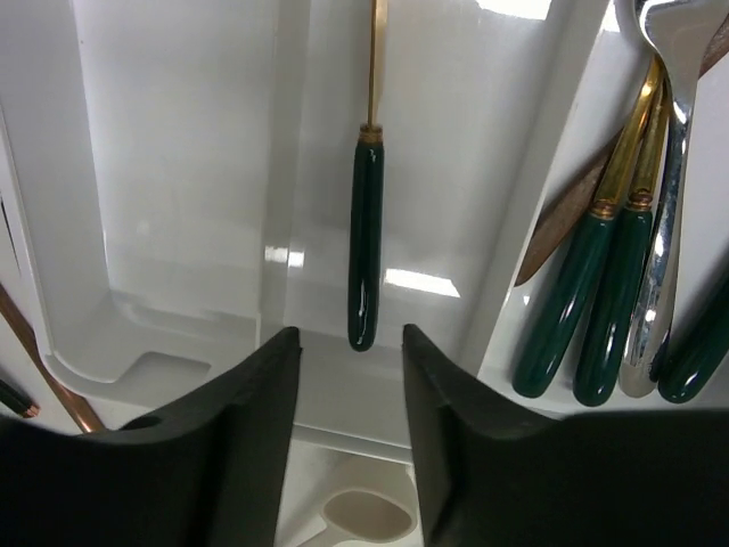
What is the distance between the green-handled utensil at <365, 244> and pixel <216, 115>, measured point to point?
about 69 mm
Is the green-handled utensil at <365, 244> less than 300 mm away from where the picture was taken? True or false?
true
Tell me how far into the scene pixel <394, 23> sits, measured from the camera.
about 138 mm
Could you check if pixel <216, 115> is closer to the camera than 90 mm? True or false?
false
Where along the depth axis is pixel <563, 260>, counting from the camera?
about 164 mm
How do pixel <334, 349> and pixel <301, 22> compare, which is closer to the camera?
pixel <301, 22>
In three-dimensional space, how far apart are pixel <170, 358> and pixel <563, 260>?
about 166 mm
